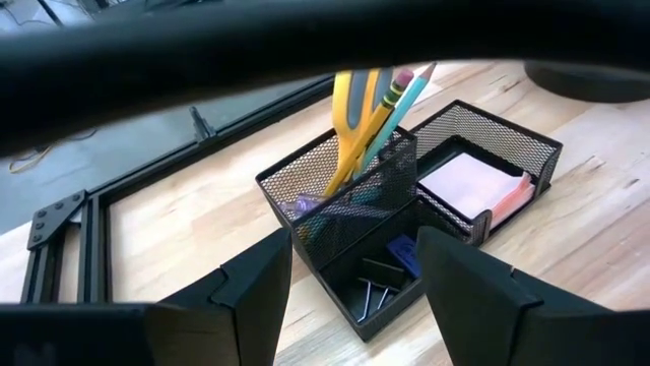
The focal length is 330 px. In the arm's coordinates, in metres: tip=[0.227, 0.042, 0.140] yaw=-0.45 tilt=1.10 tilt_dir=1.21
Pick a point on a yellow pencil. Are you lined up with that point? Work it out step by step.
Yellow pencil: at (398, 86)
Going straight down, the gripper lands: below the image
Gap right in the image ≈ 0.026 m
Gap up in the image ≈ 0.086 m
Image right, in the arm's axes = (cos(yaw), sin(yaw)) = (cos(-0.45), sin(-0.45)) = (0.900, -0.435)
Image up, in the arm's axes = (-sin(yaw), cos(yaw)) = (0.435, 0.900)
Move = gap right * image right + gap up * image up = 0.026 * (0.900, -0.435) + 0.086 * (0.435, 0.900) = (0.061, 0.066) m
Target = tip + move = (0.227, 0.042) + (0.061, 0.066) = (0.288, 0.108) m
Length of the move = sqrt(0.061^2 + 0.066^2) = 0.090 m
Lined up (within 0.02 m)? 0.090 >= 0.02, so no
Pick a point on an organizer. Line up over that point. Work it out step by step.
Organizer: at (461, 130)
Going straight down, the gripper lands: below the image
Gap right in the image ≈ 0.102 m
Gap up in the image ≈ 0.199 m
Image right, in the arm's axes = (cos(yaw), sin(yaw)) = (cos(-0.45), sin(-0.45)) = (0.900, -0.435)
Image up, in the arm's axes = (-sin(yaw), cos(yaw)) = (0.435, 0.900)
Move = gap right * image right + gap up * image up = 0.102 * (0.900, -0.435) + 0.199 * (0.435, 0.900) = (0.178, 0.135) m
Target = tip + move = (0.227, 0.042) + (0.178, 0.135) = (0.405, 0.177) m
Length of the move = sqrt(0.178^2 + 0.135^2) = 0.223 m
Lined up before moving (within 0.02 m)? 0.223 >= 0.02, so no
